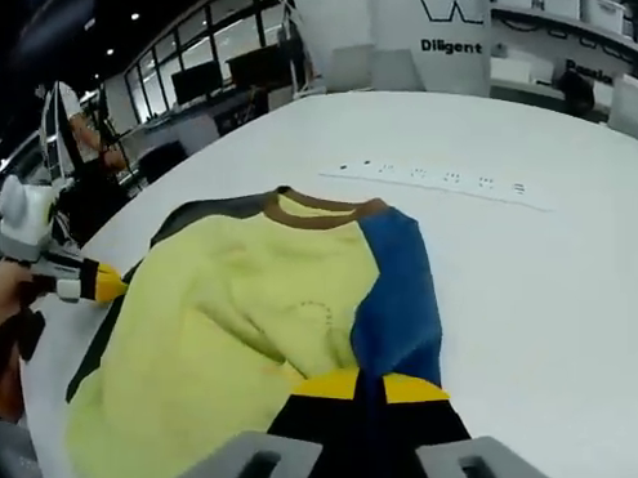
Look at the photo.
From the camera's point of view, which is nearer: the spot at (435, 172) or the spot at (574, 290)?
the spot at (574, 290)
How far does the spot at (435, 172) sit from the spot at (253, 349)?
Estimated: 28.4 centimetres.
Work out how far the spot at (257, 375) is from the camera's viewpoint.
I'd say 15.7 centimetres.
What depth does the camera see the spot at (293, 222) at?
Approximately 27.2 centimetres.
How far is the spot at (574, 290) from the spot at (257, 375)?
Just about 24.3 centimetres.
